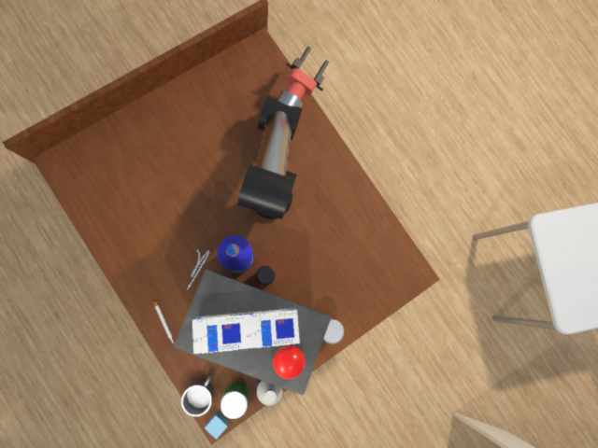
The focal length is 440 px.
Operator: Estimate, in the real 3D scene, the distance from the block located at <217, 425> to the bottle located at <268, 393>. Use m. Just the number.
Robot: 0.22
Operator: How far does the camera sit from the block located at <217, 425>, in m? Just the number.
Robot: 1.22
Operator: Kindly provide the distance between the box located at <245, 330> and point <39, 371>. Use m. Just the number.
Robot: 1.38
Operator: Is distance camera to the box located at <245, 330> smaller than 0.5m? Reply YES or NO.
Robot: NO
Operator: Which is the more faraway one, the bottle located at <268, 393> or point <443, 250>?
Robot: point <443, 250>
